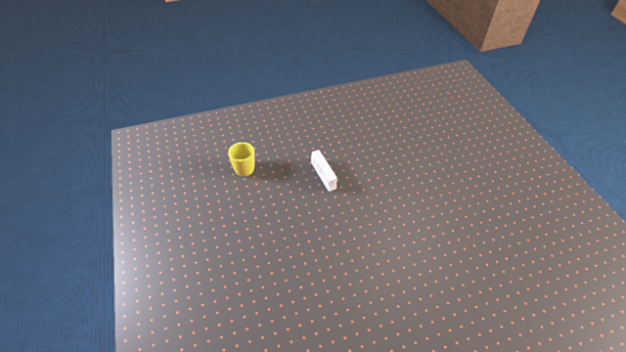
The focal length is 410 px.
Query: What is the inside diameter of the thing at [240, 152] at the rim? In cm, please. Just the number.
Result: 4.4
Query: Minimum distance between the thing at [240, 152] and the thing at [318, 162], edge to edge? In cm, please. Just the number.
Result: 11.1
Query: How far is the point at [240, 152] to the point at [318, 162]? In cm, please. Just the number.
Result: 15.5
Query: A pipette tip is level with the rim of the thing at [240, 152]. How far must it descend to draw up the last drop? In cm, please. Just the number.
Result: 4.6
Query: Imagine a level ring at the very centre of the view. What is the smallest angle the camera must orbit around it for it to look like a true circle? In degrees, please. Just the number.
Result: 40
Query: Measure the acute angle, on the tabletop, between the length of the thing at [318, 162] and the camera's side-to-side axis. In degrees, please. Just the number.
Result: 66
